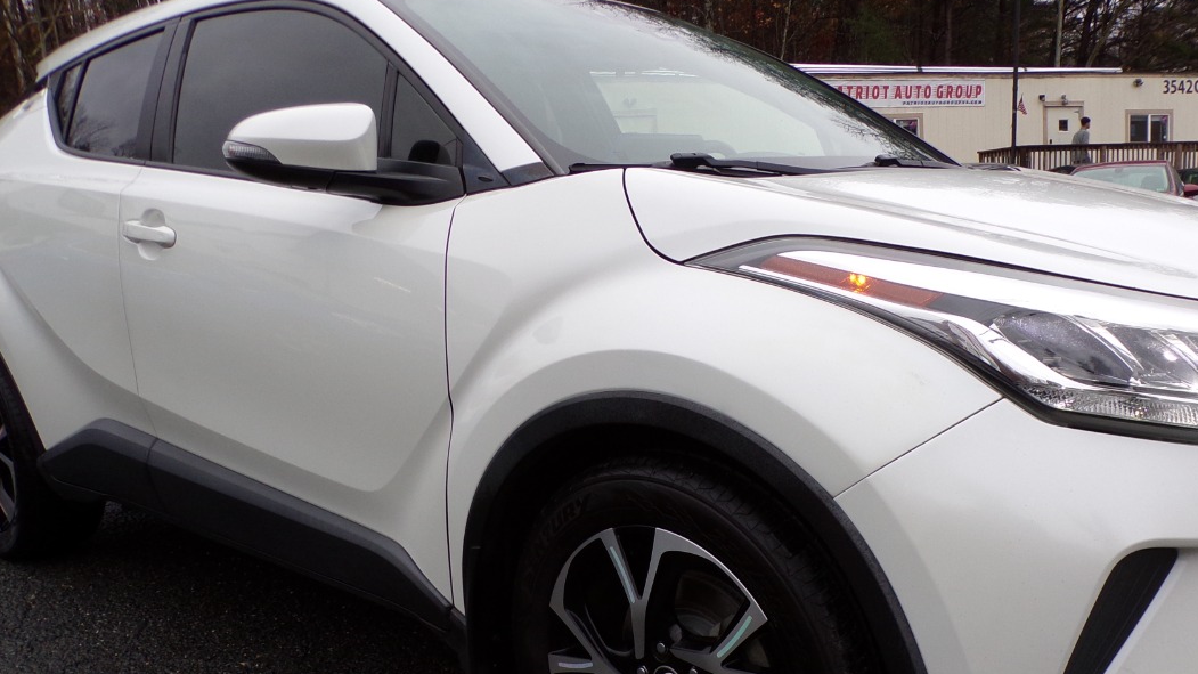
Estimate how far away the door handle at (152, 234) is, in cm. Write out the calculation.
Endpoints: (122, 229), (176, 238)
Physical span ≈ 11.7 cm
Span in pixels = √((176 − 122)² + (238 − 229)²) = 55 px
Focal length ≈ 1140 px
Depth = focal length × physical span ÷ span in pixels = 1140 × 11.7 ÷ 55 = 242.5 cm
